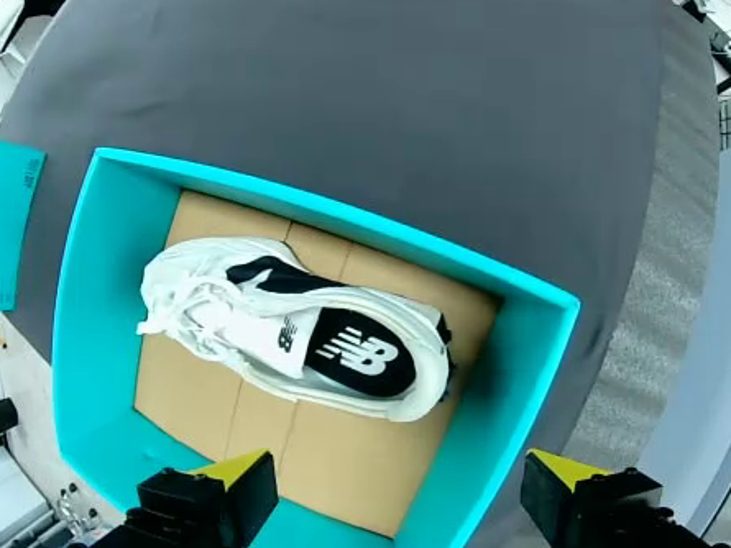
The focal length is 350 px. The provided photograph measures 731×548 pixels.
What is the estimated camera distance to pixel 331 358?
0.262 m

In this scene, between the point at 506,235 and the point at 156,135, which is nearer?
the point at 506,235

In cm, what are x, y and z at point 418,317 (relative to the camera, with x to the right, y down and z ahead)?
(3.4, 2.8, 22.3)

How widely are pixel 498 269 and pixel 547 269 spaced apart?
6.51 inches

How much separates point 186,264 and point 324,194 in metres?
0.143

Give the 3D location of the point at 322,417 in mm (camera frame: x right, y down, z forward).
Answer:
(-44, 137, 314)

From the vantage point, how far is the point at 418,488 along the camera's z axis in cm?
29.9

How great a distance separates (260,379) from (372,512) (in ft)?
0.693

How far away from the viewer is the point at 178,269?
0.272 meters

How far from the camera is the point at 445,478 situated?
0.791 feet

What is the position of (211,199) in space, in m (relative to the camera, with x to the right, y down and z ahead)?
(-0.163, -0.083, 0.338)

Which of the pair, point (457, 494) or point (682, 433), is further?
point (682, 433)

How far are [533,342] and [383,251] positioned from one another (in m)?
0.156

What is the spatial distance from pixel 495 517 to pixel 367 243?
1.045 ft

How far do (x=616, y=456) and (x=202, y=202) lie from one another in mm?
542

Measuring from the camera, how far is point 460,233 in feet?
1.018

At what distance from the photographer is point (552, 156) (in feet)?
0.988

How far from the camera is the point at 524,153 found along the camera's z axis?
1.001 feet

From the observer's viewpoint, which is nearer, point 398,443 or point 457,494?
point 457,494

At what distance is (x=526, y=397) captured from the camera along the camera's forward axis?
171 millimetres

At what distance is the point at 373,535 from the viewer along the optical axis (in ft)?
0.972
